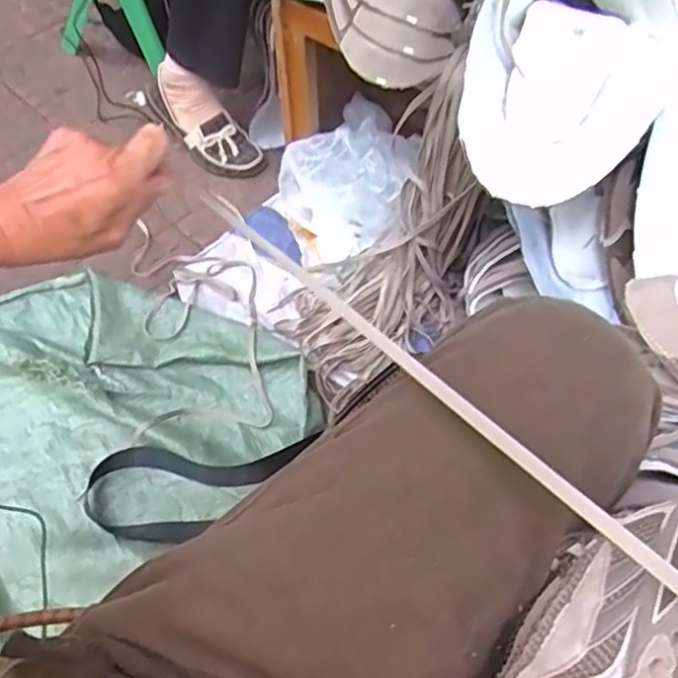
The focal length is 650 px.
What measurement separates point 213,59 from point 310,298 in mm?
432

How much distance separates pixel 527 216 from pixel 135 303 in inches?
21.21

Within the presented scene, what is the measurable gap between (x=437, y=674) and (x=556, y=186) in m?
0.416

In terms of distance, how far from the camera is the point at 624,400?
1.171ft

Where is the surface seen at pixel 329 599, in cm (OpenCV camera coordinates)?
(-0.5, 13.0, 32.4)

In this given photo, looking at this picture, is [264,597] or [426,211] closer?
[264,597]

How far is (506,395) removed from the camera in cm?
36.9

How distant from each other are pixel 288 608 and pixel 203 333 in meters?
0.603

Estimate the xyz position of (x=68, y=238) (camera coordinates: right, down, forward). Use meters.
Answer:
(-0.168, -0.062, 0.402)

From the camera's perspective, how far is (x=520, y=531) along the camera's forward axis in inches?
12.76

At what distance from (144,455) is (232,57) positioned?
2.090 ft

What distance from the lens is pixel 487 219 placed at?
894 millimetres

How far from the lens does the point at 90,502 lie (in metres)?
0.793

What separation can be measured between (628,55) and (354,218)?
0.408 metres

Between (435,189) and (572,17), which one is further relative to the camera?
(435,189)

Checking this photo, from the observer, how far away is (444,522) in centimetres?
33.2

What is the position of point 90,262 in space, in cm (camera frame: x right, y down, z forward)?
(-37.9, -11.7, 98.8)

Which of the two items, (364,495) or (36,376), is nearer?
(364,495)

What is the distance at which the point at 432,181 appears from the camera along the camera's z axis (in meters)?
0.800

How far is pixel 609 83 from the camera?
1.967ft

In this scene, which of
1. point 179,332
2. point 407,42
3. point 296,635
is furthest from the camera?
point 179,332

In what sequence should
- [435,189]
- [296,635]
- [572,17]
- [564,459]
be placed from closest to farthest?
1. [296,635]
2. [564,459]
3. [572,17]
4. [435,189]

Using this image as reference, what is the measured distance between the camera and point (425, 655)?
31.5 centimetres
